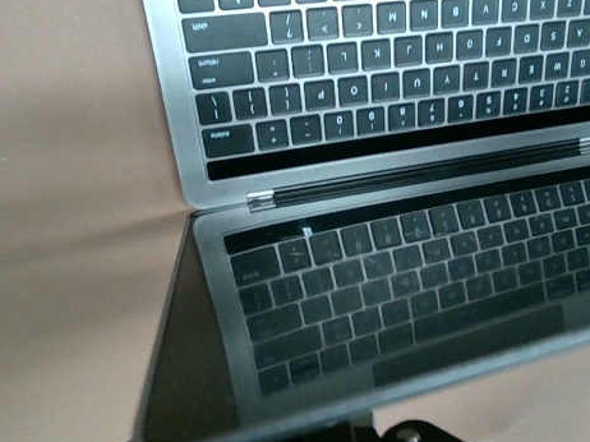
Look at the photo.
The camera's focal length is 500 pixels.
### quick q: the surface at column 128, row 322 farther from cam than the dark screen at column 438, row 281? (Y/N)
Y

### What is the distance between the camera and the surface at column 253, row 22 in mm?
247 millimeters

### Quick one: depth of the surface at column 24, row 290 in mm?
289 millimeters

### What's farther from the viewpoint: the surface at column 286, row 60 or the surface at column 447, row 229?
the surface at column 286, row 60

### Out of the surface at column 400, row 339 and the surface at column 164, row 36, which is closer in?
the surface at column 400, row 339

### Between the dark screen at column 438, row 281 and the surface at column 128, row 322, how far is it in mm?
204 millimeters

